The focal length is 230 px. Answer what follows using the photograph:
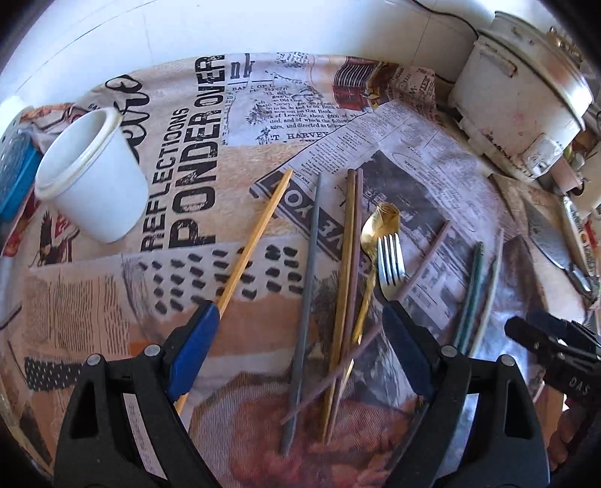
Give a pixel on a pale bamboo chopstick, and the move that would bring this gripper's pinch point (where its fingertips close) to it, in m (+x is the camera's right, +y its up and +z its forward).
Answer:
[255, 240], offset (-0.034, 0.036, 0.043)

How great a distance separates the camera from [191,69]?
22.5 centimetres

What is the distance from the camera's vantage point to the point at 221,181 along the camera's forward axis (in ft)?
0.66

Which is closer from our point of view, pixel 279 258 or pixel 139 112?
pixel 279 258

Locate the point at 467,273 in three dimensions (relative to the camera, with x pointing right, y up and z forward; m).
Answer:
(0.169, -0.032, 0.189)

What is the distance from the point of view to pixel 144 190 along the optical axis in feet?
0.58

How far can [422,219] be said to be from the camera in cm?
20.7

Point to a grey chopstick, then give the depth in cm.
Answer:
[308, 300], 16.2 cm

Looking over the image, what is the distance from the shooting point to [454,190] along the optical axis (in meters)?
0.24

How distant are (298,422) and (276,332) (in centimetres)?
6.9

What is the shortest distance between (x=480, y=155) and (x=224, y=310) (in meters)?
0.44

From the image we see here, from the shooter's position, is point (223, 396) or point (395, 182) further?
point (395, 182)

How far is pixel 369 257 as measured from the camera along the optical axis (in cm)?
18.3

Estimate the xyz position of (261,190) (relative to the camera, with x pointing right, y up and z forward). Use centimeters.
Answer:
(-3.4, 4.5, 19.9)

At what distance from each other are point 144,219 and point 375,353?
0.23 m

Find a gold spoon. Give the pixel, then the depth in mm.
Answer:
(372, 240), 184 mm

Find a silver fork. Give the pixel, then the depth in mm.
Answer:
[391,263], 176 mm

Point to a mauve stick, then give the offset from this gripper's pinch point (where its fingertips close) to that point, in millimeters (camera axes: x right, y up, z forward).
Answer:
(361, 349), offset (44, -43, 21)

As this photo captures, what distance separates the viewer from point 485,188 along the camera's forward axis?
246 millimetres

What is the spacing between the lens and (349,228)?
185 millimetres

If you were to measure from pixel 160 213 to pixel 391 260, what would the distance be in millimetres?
203

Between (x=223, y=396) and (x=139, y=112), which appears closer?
(x=223, y=396)

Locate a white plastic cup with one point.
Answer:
[94,176]
